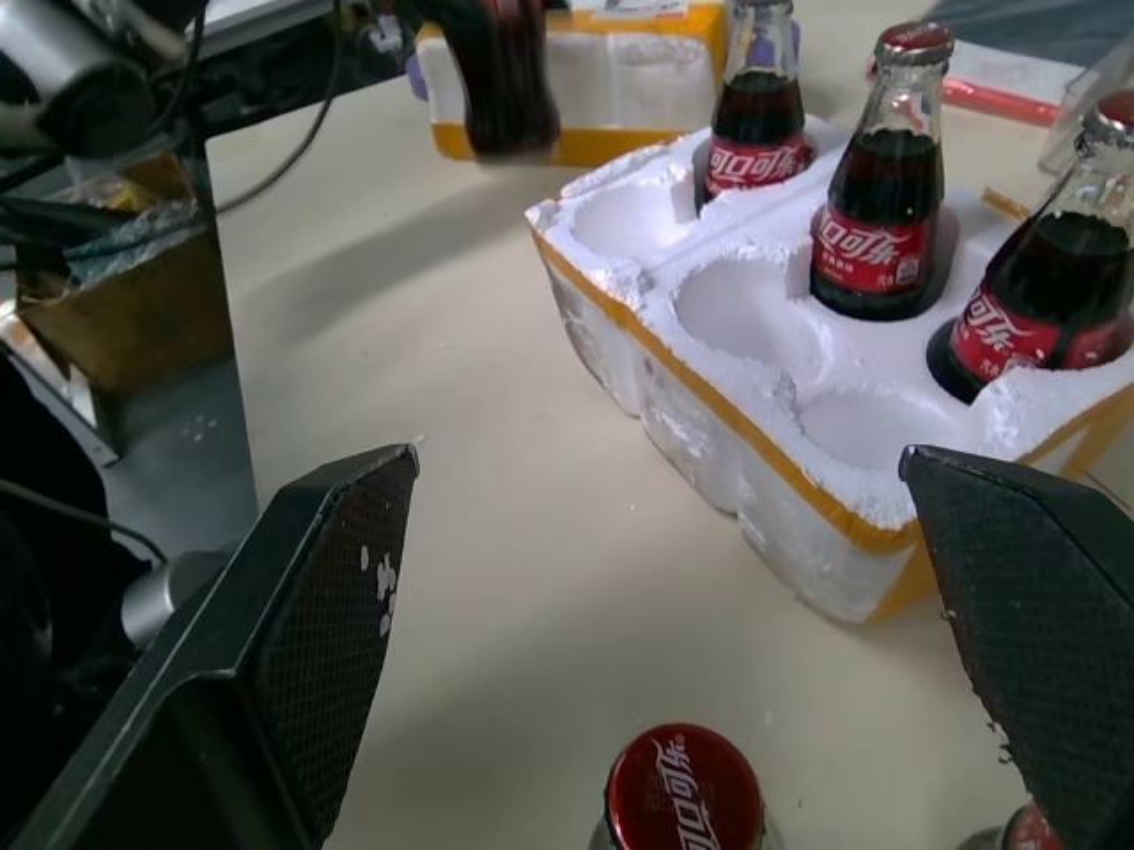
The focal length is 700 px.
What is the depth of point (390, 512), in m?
0.088
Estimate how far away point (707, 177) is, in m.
0.375
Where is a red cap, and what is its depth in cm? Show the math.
Pixel: (684, 788)
Endpoints: (606, 786), (759, 786)
Size in the image = 759 - 606 = 153 px
True size: about 2.9 cm
Depth = focal length * true size / size in the image = 700 * 2.9 / 153 = 13.3 cm
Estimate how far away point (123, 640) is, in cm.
47.5
